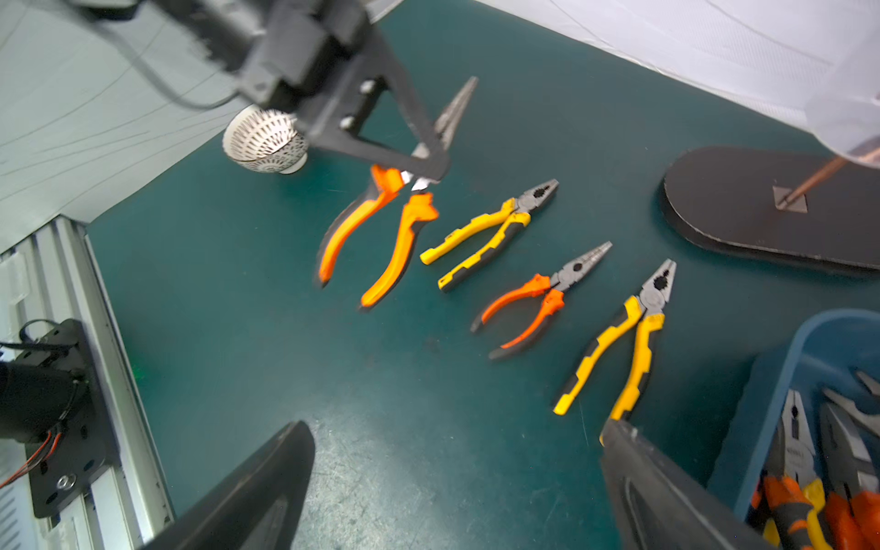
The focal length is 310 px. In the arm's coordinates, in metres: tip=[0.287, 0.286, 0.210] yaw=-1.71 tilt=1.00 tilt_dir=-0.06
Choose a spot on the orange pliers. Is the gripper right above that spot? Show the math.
Orange pliers: at (560, 281)
Spot straight below the gripper: (483, 457)
Error right in the image ≈ 0.085 m
Error up in the image ≈ 0.145 m
Image right, in the arm's axes = (cos(yaw), sin(yaw)) = (cos(-1.71), sin(-1.71)) = (-0.139, -0.990)
Image up, in the arm's axes = (-sin(yaw), cos(yaw)) = (0.990, -0.139)
Move = error right · image right + error up · image up = 0.085 · (-0.139, -0.990) + 0.145 · (0.990, -0.139) = (0.132, -0.104) m
Target = tip + move = (0.287, 0.286) + (0.132, -0.104) = (0.419, 0.182) m
Length of the move = √(0.132² + (-0.104)²) = 0.168 m
Lined up (within 0.02 m)? 0.168 ≥ 0.02, so no
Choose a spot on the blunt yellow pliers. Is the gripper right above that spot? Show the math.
Blunt yellow pliers: at (514, 216)
Spot straight below the gripper: (483, 457)
Error right in the image ≈ 0.047 m
Error up in the image ≈ 0.225 m
Image right, in the arm's axes = (cos(yaw), sin(yaw)) = (cos(-1.71), sin(-1.71)) = (-0.139, -0.990)
Image up, in the arm's axes = (-sin(yaw), cos(yaw)) = (0.990, -0.139)
Move = error right · image right + error up · image up = 0.047 · (-0.139, -0.990) + 0.225 · (0.990, -0.139) = (0.216, -0.078) m
Target = tip + move = (0.287, 0.286) + (0.216, -0.078) = (0.503, 0.208) m
Length of the move = √(0.216² + (-0.078)²) = 0.230 m
Lined up (within 0.02 m)? 0.230 ≥ 0.02, so no
